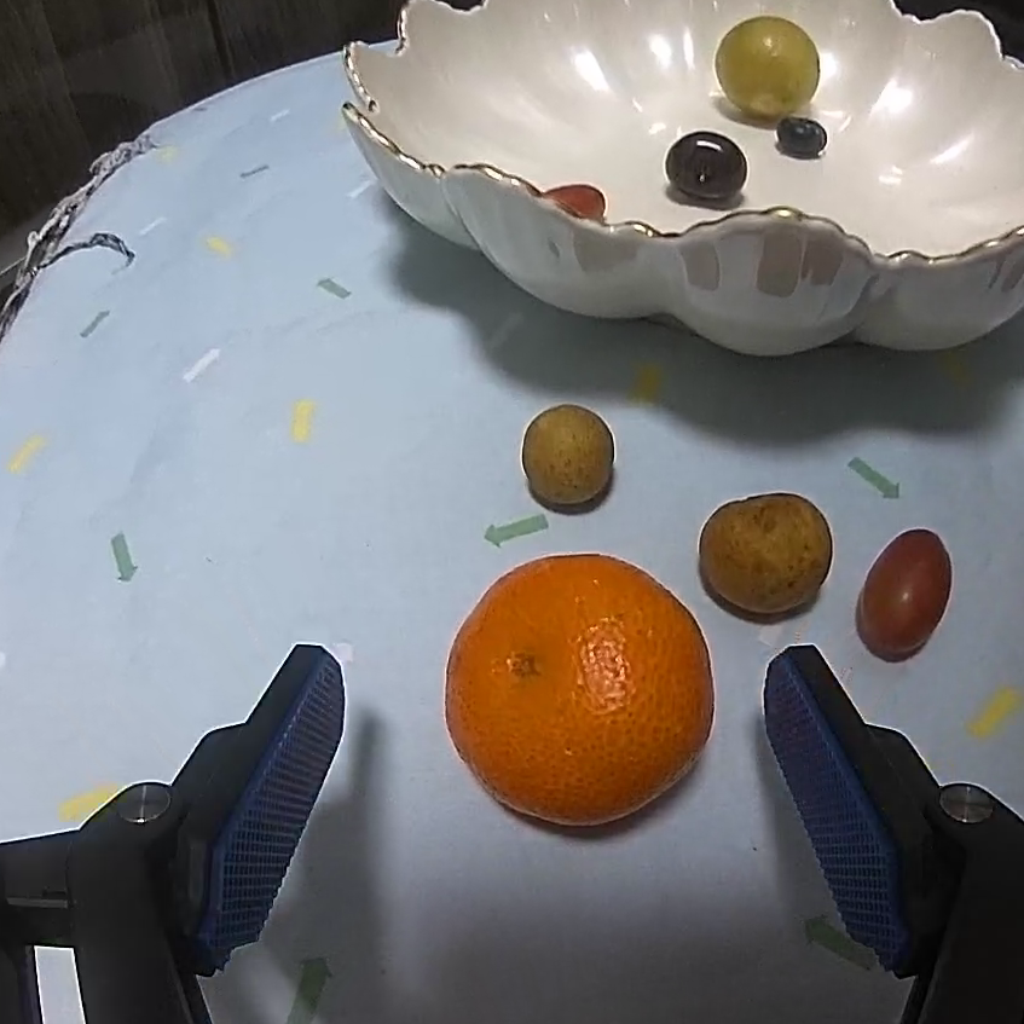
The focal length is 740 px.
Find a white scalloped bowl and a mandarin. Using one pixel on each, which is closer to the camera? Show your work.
White scalloped bowl: at (968, 190), depth ≈ 25.3 cm
Mandarin: at (578, 670), depth ≈ 11.1 cm
Depths: 11.1 < 25.3
Closer: mandarin
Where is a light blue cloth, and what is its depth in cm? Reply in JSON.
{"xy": [545, 1019], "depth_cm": 10.2}
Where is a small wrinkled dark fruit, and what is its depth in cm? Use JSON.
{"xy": [706, 168], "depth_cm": 24.1}
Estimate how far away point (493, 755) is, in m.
0.11
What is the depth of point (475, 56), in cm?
28.3
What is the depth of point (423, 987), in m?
0.11
